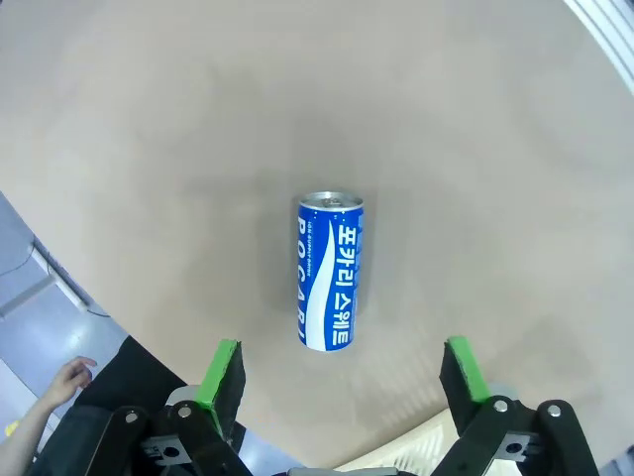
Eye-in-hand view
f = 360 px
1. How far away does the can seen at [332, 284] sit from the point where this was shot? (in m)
0.278 m
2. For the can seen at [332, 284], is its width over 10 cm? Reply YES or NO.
NO
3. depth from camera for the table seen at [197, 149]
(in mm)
311 mm
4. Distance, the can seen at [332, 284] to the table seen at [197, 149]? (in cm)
17.3 cm
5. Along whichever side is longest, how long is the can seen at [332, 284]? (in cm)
13.7 cm
